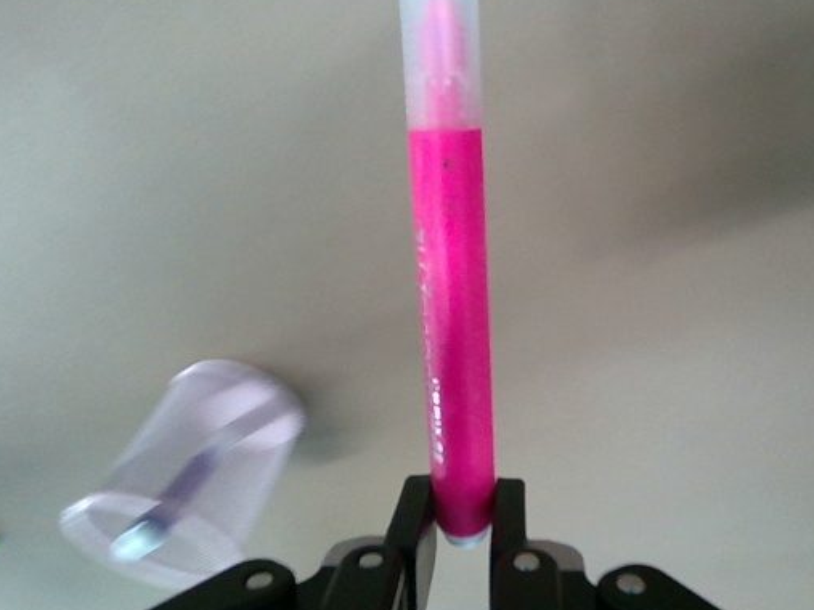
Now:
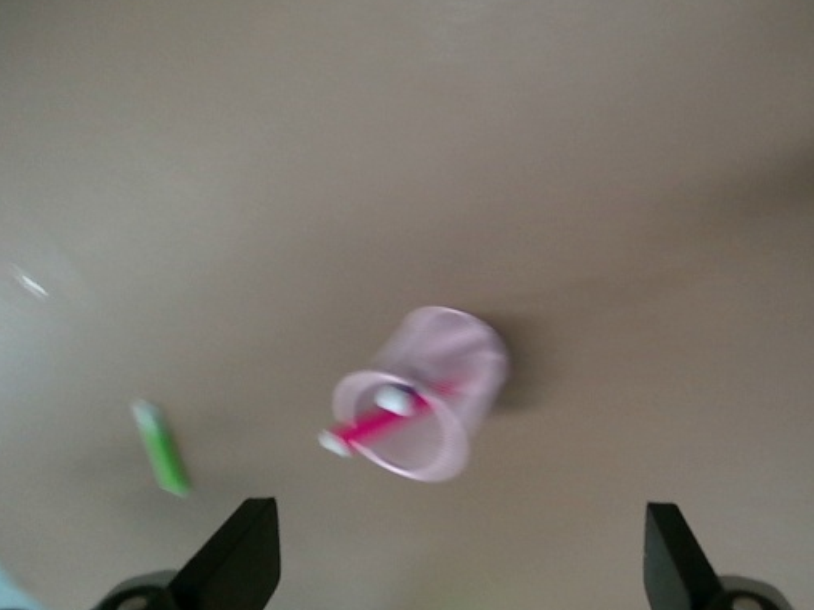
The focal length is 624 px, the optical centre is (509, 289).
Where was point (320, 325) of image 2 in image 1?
[66, 390]
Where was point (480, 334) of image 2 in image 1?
[255, 395]
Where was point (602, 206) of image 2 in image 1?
[359, 247]
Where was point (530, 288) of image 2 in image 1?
[300, 341]
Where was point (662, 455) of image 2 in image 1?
hidden
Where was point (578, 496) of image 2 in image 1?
hidden
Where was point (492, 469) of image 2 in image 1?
[321, 514]
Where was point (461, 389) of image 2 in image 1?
[232, 478]
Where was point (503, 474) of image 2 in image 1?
[335, 518]
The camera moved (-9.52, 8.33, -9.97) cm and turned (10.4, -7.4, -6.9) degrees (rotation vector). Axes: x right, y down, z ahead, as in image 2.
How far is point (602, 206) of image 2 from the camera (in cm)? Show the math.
Same point in image 1: (359, 247)
Lens distortion: small
Corrected for the turn = (359, 247) rotated by (-10.4, 7.4, 6.9) degrees = (441, 348)
Parallax in x = 441 - 602 = -161 px
Pixels from centre = 441 - 509 = -68 px
Depth = (focal length * move right - pixels from centre * move ahead) / parallax = (624 * (-9.52) - (-68) * (-9.97)) / (-161) = (-5940.48 - 677.96) / (-161) = -6618.44 / (-161) = 41.1 cm
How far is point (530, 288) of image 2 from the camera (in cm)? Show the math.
Same point in image 1: (300, 341)
Lens distortion: small
Corrected for the turn = (300, 341) rotated by (-10.4, 7.4, 6.9) degrees = (370, 433)
Parallax in x = 370 - 530 = -160 px
Pixels from centre = 370 - 509 = -139 px
Depth = (focal length * move right - pixels from centre * move ahead) / parallax = (624 * (-9.52) - (-139) * (-9.97)) / (-160) = (-5940.48 - 1385.83) / (-160) = -7326.31 / (-160) = 45.8 cm
